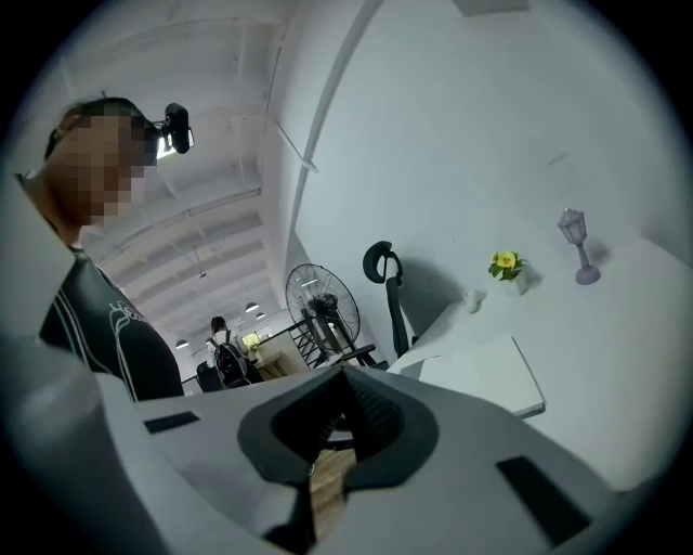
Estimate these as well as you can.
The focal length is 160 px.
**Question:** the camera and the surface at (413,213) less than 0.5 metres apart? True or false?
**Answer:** False.

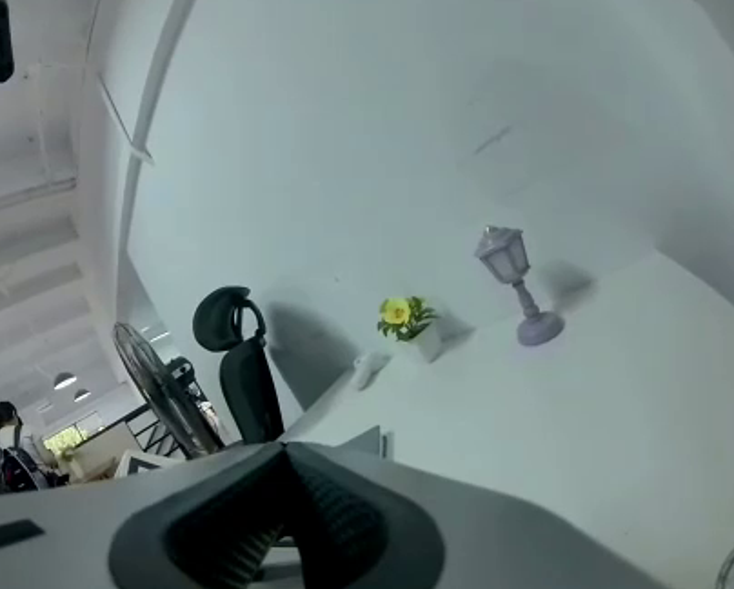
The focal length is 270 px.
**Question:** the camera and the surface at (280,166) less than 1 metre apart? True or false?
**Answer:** True.

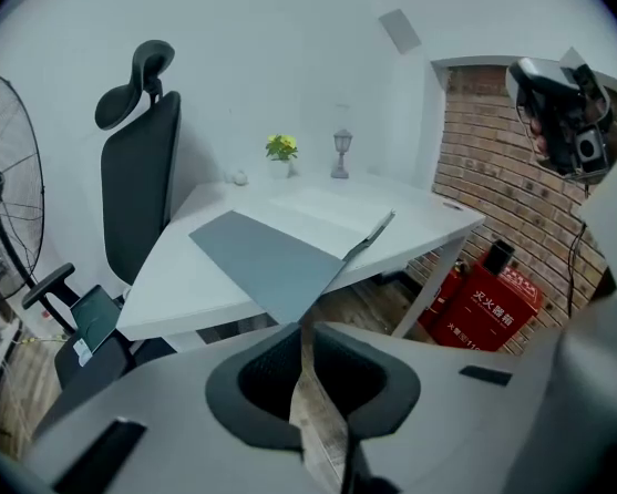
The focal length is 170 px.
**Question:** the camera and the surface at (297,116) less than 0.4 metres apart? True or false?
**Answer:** False.

